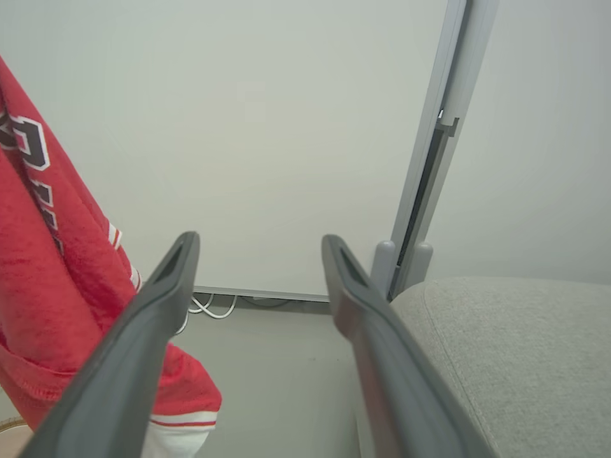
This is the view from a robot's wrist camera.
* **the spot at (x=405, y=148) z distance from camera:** 61.0 cm
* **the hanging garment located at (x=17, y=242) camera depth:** 13.5 cm
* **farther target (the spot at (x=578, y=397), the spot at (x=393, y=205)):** the spot at (x=393, y=205)
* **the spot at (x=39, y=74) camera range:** 50.1 cm
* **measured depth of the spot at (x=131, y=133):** 56.3 cm
